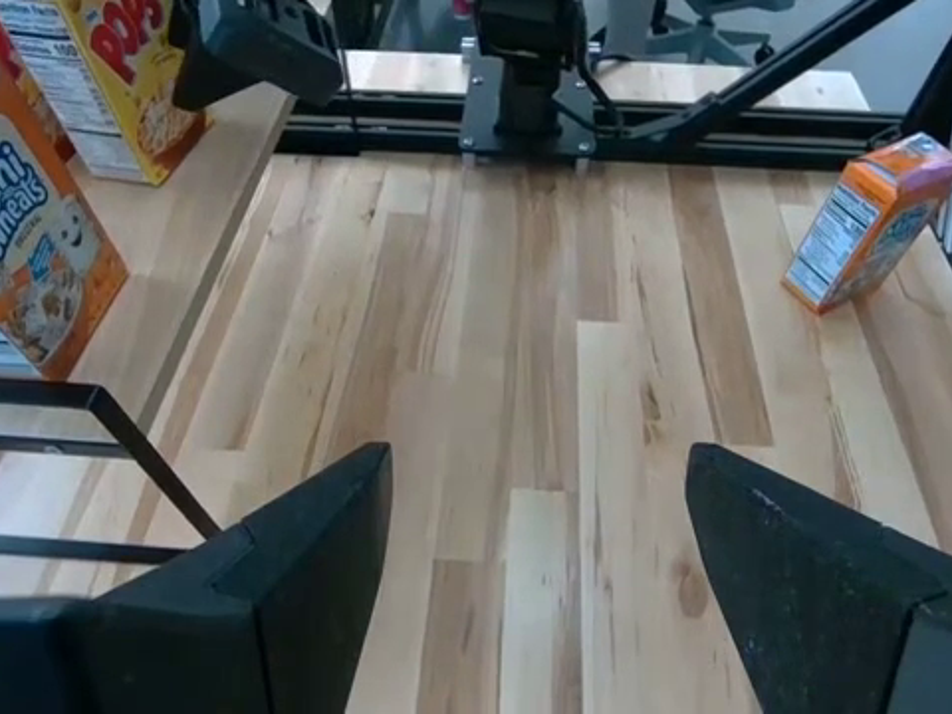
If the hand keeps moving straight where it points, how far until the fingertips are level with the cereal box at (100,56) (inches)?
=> approximately 9.4 in
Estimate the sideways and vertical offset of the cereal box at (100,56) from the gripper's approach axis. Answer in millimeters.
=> left 199 mm / up 89 mm
